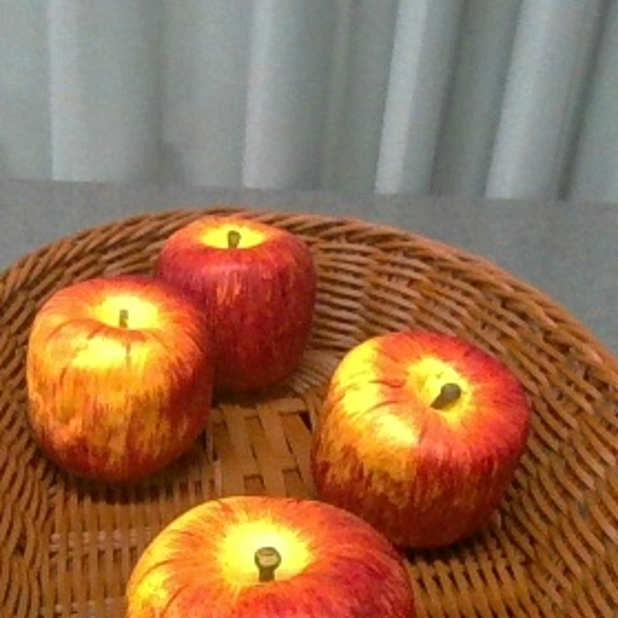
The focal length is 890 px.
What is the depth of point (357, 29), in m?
0.64
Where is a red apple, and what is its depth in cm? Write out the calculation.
Pixel: (118, 344)
Opposite edges: (119, 277), (119, 479)
Span in pixels = 479 - 277 = 202 px
True span ≈ 7.3 cm
Distance = focal length * true span / span in pixels = 890 * 7.3 / 202 = 32.2 cm
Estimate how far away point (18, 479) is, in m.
0.31
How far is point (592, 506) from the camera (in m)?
0.28
